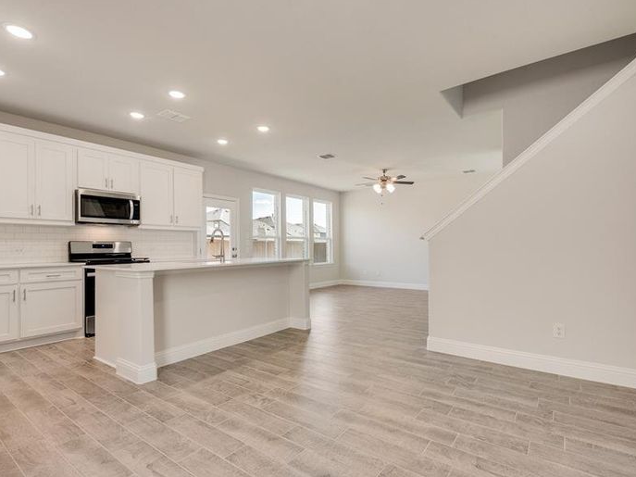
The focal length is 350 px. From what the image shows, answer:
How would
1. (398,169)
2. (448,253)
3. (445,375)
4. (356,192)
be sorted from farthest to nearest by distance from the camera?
1. (356,192)
2. (398,169)
3. (448,253)
4. (445,375)

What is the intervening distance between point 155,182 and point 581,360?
549 cm

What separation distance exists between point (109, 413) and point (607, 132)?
4167 mm

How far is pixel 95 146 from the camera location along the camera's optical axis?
463 centimetres

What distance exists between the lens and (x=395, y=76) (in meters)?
3.29

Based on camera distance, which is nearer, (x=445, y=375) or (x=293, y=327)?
(x=445, y=375)

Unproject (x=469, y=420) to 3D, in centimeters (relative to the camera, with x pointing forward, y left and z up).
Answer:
(217, -96, -114)

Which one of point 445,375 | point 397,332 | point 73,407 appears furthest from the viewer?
point 397,332

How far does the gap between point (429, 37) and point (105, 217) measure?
14.1 ft

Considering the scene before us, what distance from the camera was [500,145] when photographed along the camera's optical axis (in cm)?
552

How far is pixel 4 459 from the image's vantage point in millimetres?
1847

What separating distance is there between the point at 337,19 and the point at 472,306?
270cm

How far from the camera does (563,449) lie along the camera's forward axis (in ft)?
6.04

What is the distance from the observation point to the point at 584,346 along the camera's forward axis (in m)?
2.81

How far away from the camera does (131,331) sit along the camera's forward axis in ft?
9.49

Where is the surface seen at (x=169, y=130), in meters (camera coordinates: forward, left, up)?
(4.83, 2.00, 1.46)

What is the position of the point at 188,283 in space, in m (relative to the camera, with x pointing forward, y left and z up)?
(3.38, 1.24, -0.44)

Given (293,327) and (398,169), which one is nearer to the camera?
(293,327)

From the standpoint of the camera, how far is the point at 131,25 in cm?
255

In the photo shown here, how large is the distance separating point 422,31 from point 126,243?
464 centimetres

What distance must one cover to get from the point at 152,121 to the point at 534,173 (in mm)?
4337

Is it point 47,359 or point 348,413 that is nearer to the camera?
point 348,413

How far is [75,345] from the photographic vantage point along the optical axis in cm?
399
